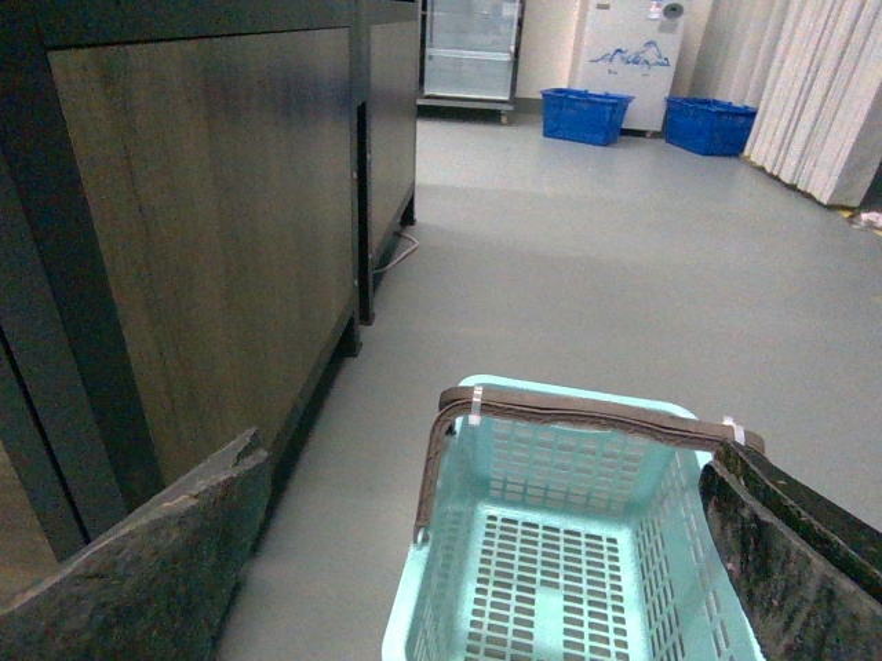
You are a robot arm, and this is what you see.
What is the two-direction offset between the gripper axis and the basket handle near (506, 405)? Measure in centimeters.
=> Move the gripper 4.8 centimeters to the right and 21.8 centimeters down.
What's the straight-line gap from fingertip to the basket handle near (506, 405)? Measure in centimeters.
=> I estimate 37.7 centimeters.
